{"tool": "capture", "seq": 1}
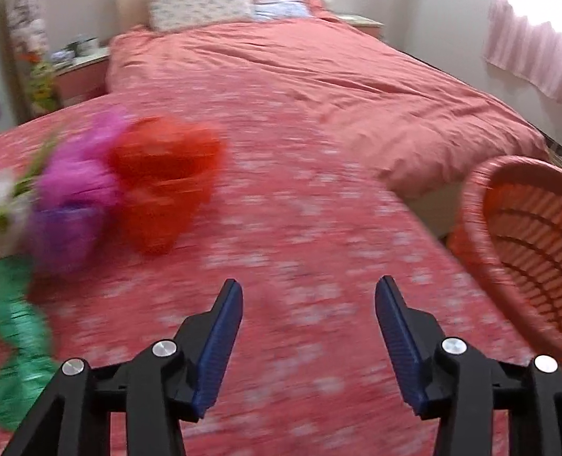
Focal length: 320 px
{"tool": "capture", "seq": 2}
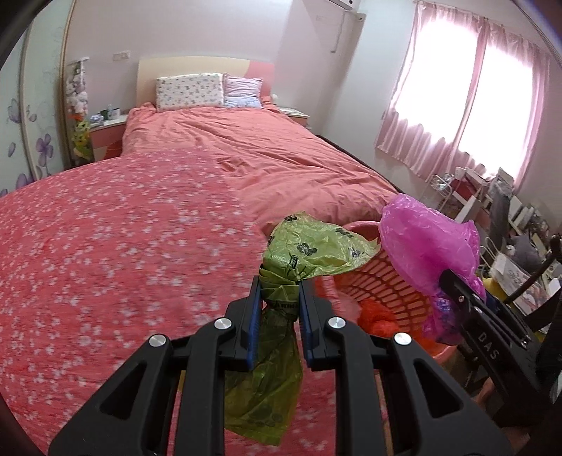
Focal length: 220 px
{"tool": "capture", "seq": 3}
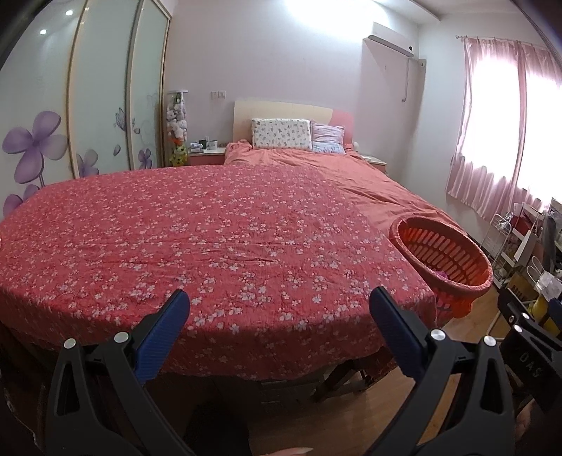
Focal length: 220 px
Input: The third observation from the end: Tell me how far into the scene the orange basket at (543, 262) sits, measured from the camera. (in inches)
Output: 14.5 inches
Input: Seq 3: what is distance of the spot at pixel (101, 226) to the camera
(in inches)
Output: 12.0 inches
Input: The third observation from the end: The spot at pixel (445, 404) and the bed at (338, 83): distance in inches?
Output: 46.5 inches
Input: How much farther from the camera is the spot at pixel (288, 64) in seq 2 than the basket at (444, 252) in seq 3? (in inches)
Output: 65.1 inches
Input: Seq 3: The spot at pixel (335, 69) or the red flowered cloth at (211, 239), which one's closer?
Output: the red flowered cloth at (211, 239)
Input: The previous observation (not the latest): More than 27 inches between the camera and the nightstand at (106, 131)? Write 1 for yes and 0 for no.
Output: 1
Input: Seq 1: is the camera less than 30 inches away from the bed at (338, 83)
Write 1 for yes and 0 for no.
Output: 0
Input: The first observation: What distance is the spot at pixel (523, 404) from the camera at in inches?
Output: 2.1 inches
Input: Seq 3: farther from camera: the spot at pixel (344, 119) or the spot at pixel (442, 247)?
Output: the spot at pixel (344, 119)
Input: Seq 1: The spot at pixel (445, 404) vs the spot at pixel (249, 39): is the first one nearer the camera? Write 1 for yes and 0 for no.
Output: 1
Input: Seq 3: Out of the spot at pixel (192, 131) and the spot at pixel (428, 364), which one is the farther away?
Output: the spot at pixel (192, 131)
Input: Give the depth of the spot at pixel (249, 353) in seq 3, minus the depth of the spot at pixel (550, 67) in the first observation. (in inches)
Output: -49.8 inches
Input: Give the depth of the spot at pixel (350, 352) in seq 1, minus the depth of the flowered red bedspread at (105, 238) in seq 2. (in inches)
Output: -1.9 inches
